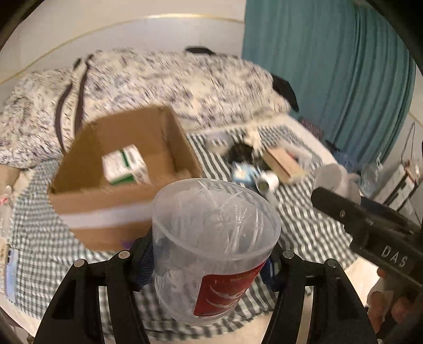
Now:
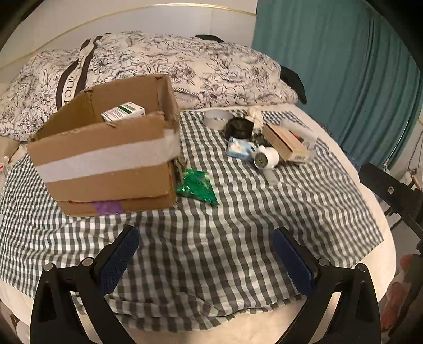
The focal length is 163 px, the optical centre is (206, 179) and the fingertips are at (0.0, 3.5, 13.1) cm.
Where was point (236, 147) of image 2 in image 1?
[240, 173]
